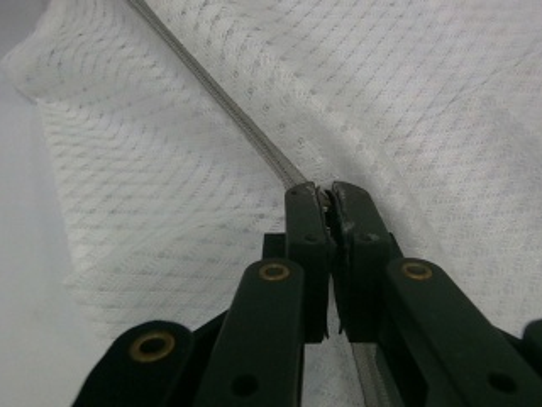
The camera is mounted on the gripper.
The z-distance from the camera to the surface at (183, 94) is 14.9cm.
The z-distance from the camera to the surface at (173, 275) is 11.8cm.
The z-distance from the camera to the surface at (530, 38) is 12.9cm.
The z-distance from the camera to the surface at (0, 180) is 17.3cm.
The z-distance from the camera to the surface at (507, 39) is 13.1cm.
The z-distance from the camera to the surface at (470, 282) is 11.0cm.
